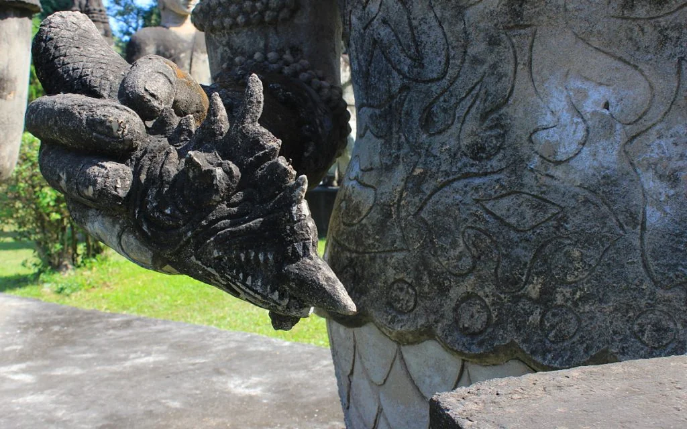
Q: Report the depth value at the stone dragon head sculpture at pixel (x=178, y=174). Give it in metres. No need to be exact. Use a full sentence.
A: Relative to the camera, the stone dragon head sculpture at pixel (x=178, y=174) sits at a depth of 1.5m.
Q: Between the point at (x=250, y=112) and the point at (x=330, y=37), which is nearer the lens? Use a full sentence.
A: In this photo, of the point at (x=330, y=37) and the point at (x=250, y=112), the one closer to the camera is the point at (x=250, y=112).
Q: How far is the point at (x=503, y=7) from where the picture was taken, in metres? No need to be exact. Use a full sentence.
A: The estimated depth of the point at (x=503, y=7) from the camera is 1.5m.
